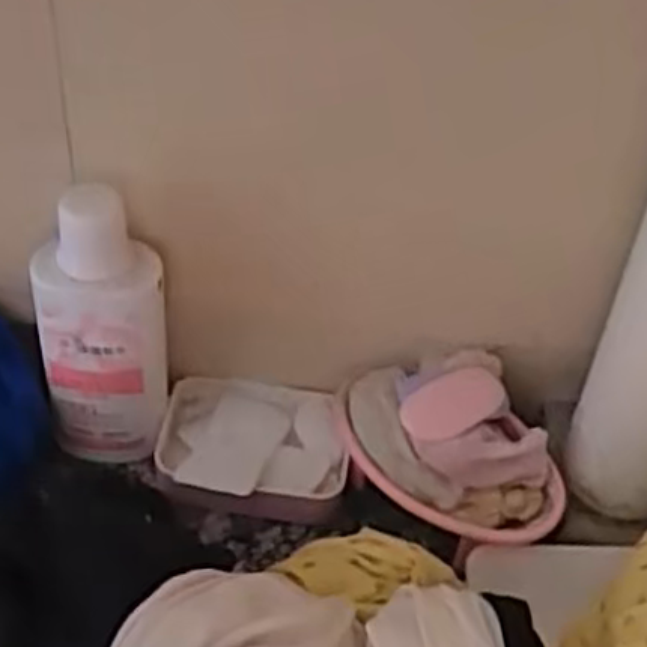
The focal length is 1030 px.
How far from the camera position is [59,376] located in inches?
25.44

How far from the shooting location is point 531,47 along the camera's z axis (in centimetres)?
59.9

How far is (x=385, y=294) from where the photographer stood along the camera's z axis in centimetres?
75.1

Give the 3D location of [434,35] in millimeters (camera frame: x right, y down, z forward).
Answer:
(61, -158, 563)

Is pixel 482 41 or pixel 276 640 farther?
pixel 482 41

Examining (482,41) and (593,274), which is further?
(593,274)

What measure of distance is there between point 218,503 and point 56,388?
0.128 metres

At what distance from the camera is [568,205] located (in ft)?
2.369

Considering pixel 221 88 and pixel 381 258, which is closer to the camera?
pixel 221 88

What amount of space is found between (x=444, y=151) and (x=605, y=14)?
13.1 centimetres

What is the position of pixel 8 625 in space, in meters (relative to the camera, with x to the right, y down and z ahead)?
(-0.162, 0.155, 0.528)

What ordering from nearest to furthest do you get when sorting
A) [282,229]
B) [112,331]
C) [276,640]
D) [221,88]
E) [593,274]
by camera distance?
[276,640]
[221,88]
[112,331]
[282,229]
[593,274]

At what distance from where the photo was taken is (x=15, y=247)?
2.245ft

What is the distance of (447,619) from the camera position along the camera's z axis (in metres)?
0.489

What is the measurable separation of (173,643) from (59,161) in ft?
1.031

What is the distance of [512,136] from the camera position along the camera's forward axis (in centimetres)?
67.0

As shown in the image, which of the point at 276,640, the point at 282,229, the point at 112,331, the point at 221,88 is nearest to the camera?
the point at 276,640

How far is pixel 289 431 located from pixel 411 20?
0.299m

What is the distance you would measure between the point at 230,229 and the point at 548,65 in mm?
224

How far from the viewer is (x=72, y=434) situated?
26.99 inches

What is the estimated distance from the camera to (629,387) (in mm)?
612

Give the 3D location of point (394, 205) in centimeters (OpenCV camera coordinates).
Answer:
(4.8, -8.0, 69.6)

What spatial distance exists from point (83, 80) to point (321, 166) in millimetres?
159
